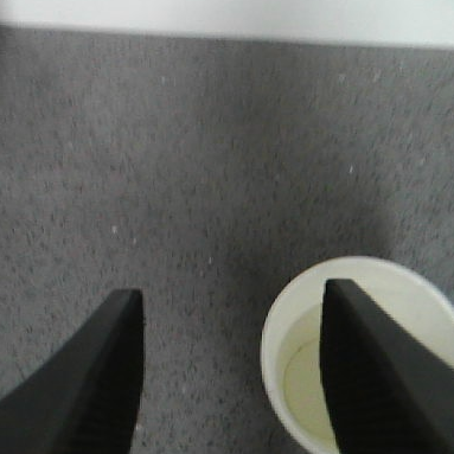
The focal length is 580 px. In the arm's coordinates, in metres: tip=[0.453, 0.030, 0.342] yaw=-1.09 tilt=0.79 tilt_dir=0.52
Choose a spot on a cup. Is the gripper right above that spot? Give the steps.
Cup: at (417, 306)
Spot straight below the gripper: (235, 396)
Gap right in the image ≈ 0.086 m
Gap up in the image ≈ 0.034 m
Image right, in the arm's axes = (cos(yaw), sin(yaw)) = (cos(-1.09), sin(-1.09)) = (0.462, -0.887)
Image up, in the arm's axes = (-sin(yaw), cos(yaw)) = (0.887, 0.462)
Move = gap right × image right + gap up × image up = 0.086 × (0.462, -0.887) + 0.034 × (0.887, 0.462) = (0.070, -0.061) m
New position = tip + move = (0.453, 0.030) + (0.070, -0.061) = (0.523, -0.031) m
Length of the move = √(0.070² + (-0.061)²) = 0.093 m
Lined up (within 0.02 m)? 0.093 ≥ 0.02, so no
